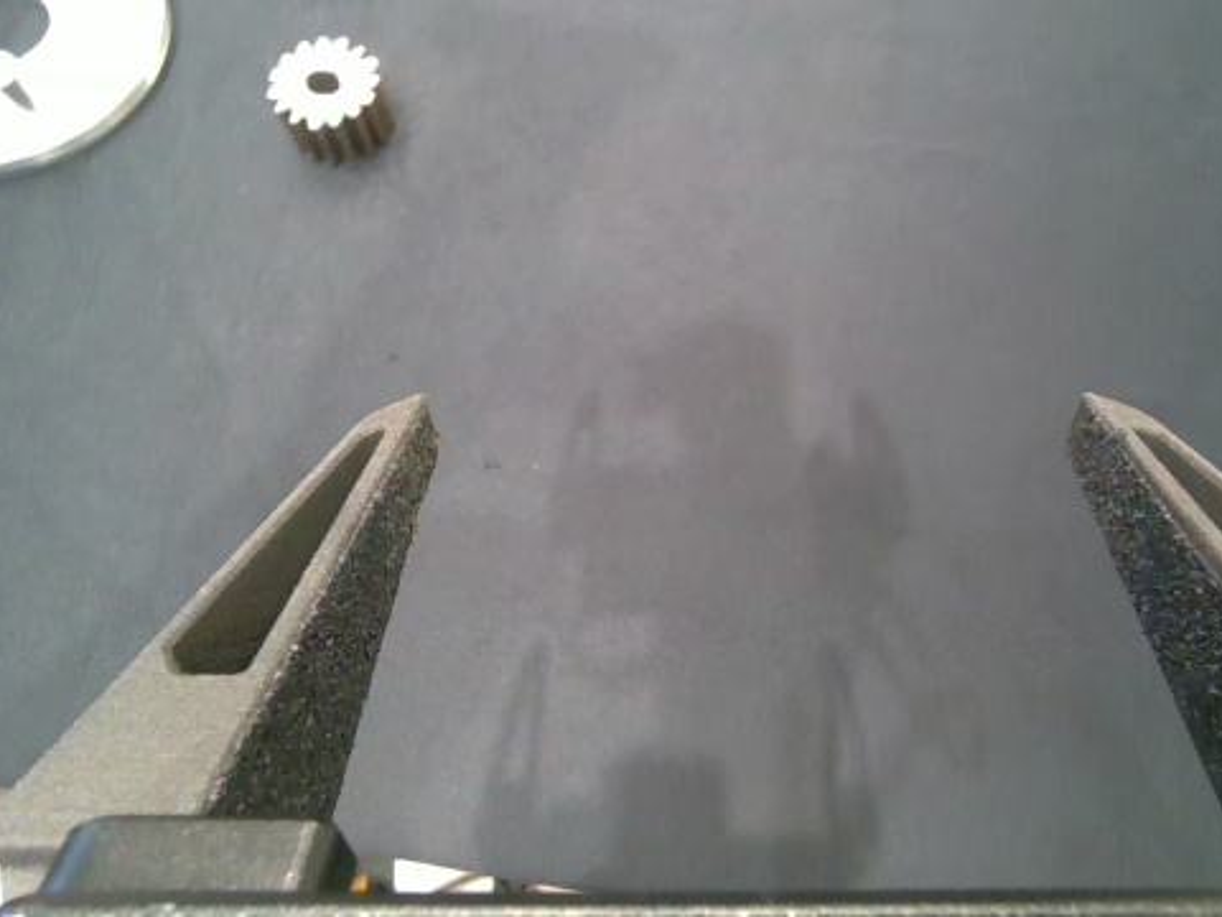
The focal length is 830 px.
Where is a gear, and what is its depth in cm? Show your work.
Position in the image: (327, 98)
Edges: (279, 112), (381, 88)
Size in pixels = sqrt((381 - 279)^2 + (112 - 88)^2) = 105 px
True size: about 4.0 cm
Distance from the camera = focal length * true size / size in pixels = 830 * 4.0 / 105 = 31.6 cm
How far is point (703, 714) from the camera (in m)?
0.28
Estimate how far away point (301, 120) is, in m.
0.32
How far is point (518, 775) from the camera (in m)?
0.28
